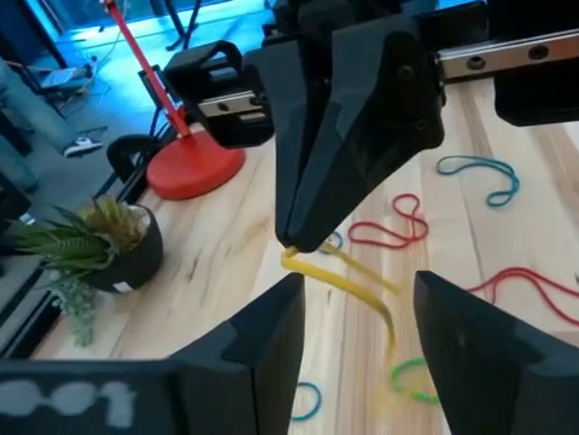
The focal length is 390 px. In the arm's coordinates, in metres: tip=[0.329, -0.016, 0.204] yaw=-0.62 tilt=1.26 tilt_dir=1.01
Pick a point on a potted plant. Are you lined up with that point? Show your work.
Potted plant: at (100, 247)
Where the gripper would land, going straight down: below the picture
Gap right in the picture ≈ -0.260 m
Gap up in the picture ≈ 0.208 m
Picture right, in the arm's axes = (cos(yaw), sin(yaw)) = (cos(-0.62), sin(-0.62)) = (0.814, -0.581)
Picture up, in the arm's axes = (-sin(yaw), cos(yaw)) = (0.581, 0.814)
Move = gap right * picture right + gap up * picture up = -0.260 * (0.814, -0.581) + 0.208 * (0.581, 0.814) = (-0.091, 0.320) m
Goal = tip + move = (0.329, -0.016) + (-0.091, 0.320) = (0.238, 0.304) m
Distance to move = sqrt((-0.091)^2 + 0.320^2) = 0.333 m
Lined up (within 0.02 m)? 0.333 >= 0.02, so no
